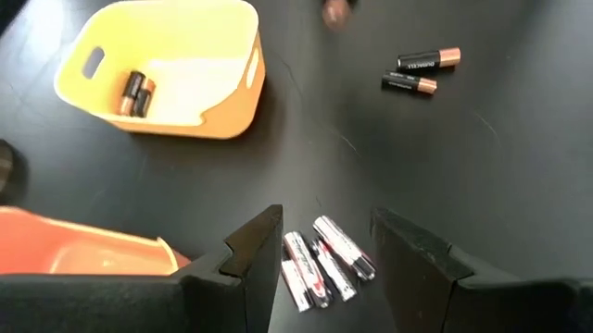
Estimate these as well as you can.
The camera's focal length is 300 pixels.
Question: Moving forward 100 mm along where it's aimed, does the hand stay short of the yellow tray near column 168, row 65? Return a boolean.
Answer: True

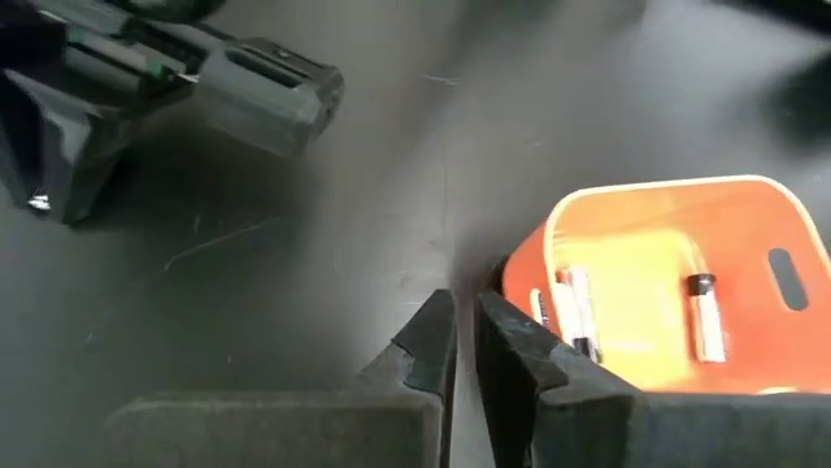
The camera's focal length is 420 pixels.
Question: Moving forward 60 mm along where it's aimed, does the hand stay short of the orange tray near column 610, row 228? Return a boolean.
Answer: True

